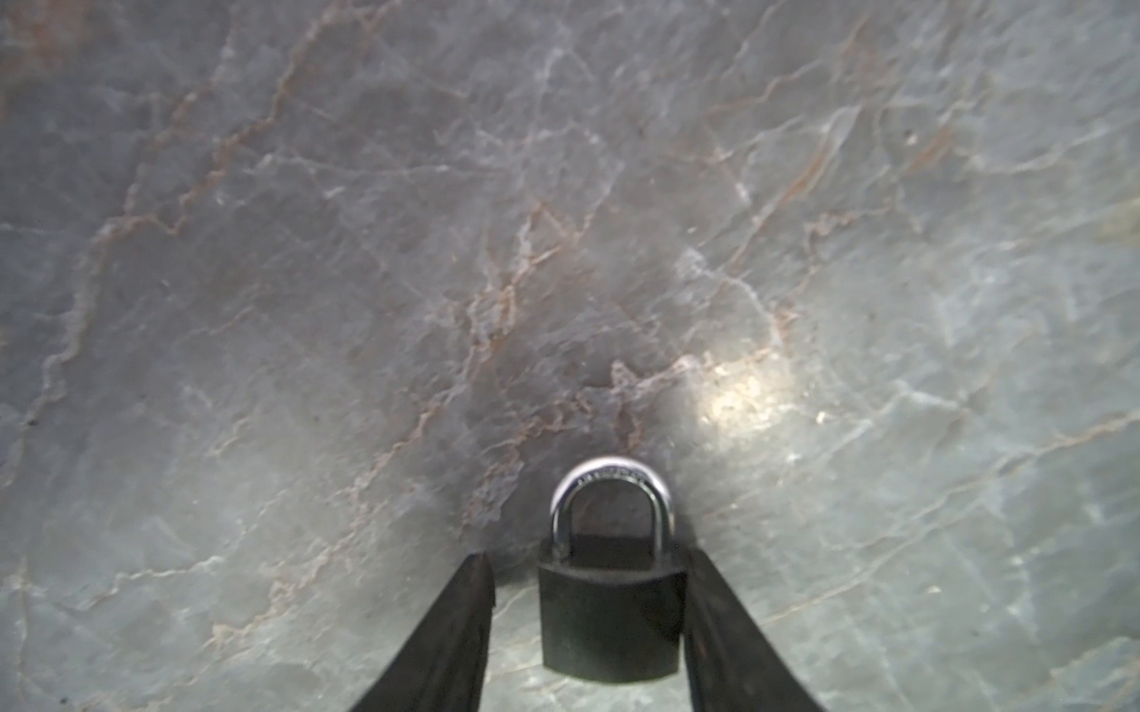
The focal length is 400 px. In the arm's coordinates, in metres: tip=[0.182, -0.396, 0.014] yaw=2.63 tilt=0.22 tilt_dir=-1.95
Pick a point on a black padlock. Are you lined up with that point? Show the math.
Black padlock: at (610, 616)
Where the gripper would land: (574, 582)
Gap right in the picture ~ 0.008 m
Gap up in the picture ~ 0.002 m
Picture right, in the arm's axes = (cos(yaw), sin(yaw)) = (cos(2.63), sin(2.63)) = (-0.872, 0.490)
Picture up, in the arm's axes = (-sin(yaw), cos(yaw)) = (-0.490, -0.872)
Move = gap right * picture right + gap up * picture up = 0.008 * (-0.872, 0.490) + 0.002 * (-0.490, -0.872) = (-0.008, 0.002) m
Goal = tip + move = (0.182, -0.396) + (-0.008, 0.002) = (0.174, -0.394) m
Distance to move = sqrt((-0.008)**2 + 0.002**2) = 0.008 m
Lined up (within 0.02 m)? 0.008 < 0.02, so yes
